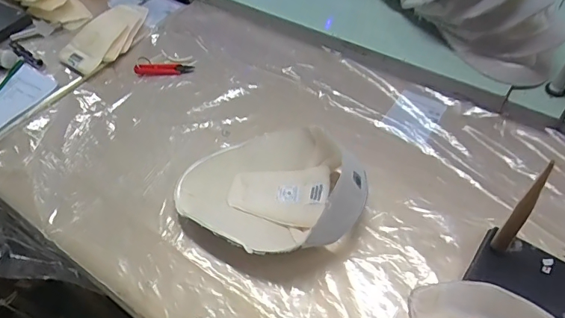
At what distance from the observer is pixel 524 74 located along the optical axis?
665mm

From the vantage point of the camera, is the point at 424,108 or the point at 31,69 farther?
the point at 31,69

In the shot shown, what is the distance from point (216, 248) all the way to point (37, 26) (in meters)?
0.63

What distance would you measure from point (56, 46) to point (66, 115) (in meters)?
0.21

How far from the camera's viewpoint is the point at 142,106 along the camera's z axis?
730 mm

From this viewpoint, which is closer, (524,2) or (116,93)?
(524,2)

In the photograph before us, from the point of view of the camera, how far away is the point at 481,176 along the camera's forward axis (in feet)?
1.97

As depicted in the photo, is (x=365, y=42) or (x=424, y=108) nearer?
(x=424, y=108)

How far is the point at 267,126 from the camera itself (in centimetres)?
68.5

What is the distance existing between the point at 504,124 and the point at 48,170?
67.7cm

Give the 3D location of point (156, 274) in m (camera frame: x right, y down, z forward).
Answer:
(-0.153, 0.141, 0.540)

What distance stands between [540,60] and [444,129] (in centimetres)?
17.7

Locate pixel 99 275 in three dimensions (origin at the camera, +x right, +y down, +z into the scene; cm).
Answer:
(-22.4, 14.3, 54.5)

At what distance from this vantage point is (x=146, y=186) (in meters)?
0.62

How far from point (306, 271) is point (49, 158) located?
421mm

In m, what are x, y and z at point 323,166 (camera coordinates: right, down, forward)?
(0.054, 0.009, 0.594)

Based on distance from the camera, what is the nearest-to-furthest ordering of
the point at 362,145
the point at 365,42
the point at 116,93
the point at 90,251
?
the point at 90,251, the point at 362,145, the point at 116,93, the point at 365,42

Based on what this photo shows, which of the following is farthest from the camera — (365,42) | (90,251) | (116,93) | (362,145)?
(365,42)

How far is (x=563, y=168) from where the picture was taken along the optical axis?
1.929ft

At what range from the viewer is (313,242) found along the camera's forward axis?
1.635 ft

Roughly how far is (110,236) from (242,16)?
48.3 centimetres

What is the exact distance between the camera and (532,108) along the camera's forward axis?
643 millimetres

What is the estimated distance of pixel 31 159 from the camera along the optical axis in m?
0.66
